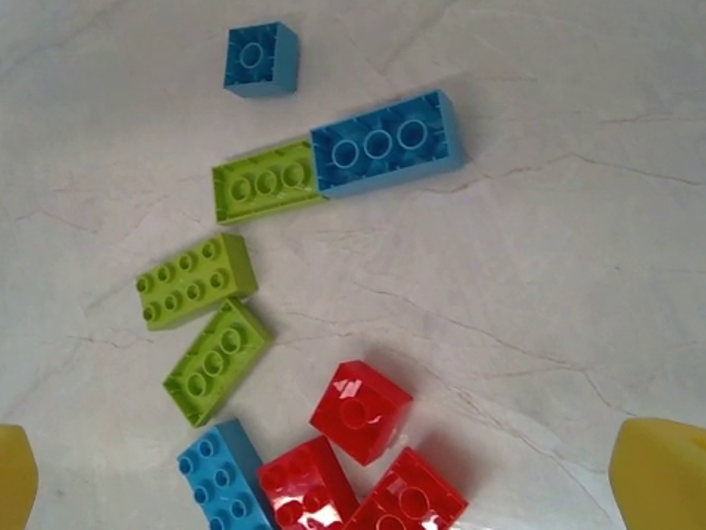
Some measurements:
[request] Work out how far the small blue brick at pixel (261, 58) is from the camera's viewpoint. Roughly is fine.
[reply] approx. 11 in
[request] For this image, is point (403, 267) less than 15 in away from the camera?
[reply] yes
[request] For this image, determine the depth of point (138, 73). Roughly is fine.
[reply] approx. 14 in
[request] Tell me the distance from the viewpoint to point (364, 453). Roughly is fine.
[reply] approx. 10 in
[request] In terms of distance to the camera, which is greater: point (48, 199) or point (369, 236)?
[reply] point (48, 199)
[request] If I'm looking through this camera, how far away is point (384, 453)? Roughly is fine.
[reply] approx. 11 in
